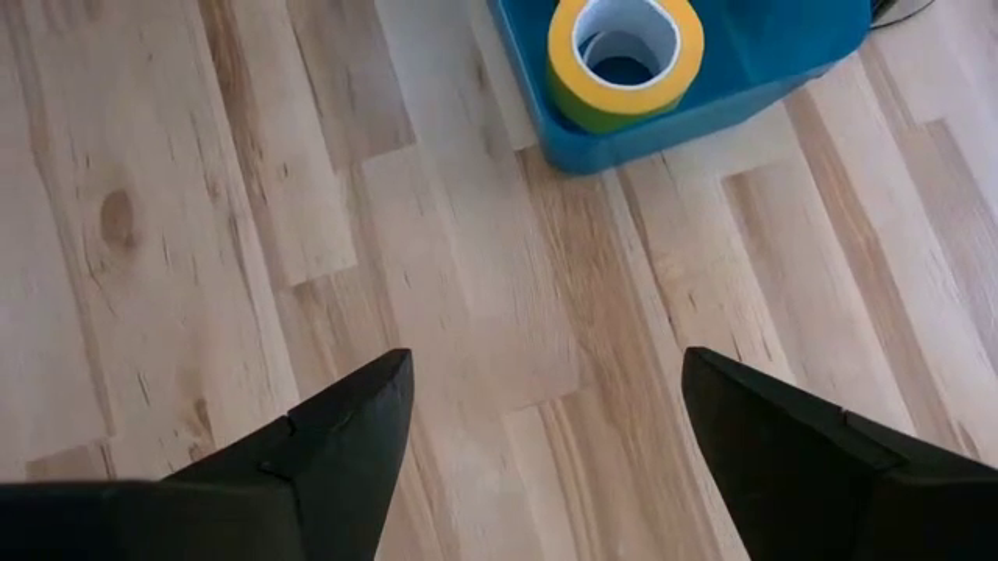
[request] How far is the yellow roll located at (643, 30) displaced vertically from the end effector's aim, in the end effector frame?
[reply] up by 0.081 m
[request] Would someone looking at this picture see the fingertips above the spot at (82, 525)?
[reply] yes
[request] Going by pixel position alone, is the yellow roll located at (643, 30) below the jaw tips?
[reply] no
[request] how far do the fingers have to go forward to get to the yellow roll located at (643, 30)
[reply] 0.141 m
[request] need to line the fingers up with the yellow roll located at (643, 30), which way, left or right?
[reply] right
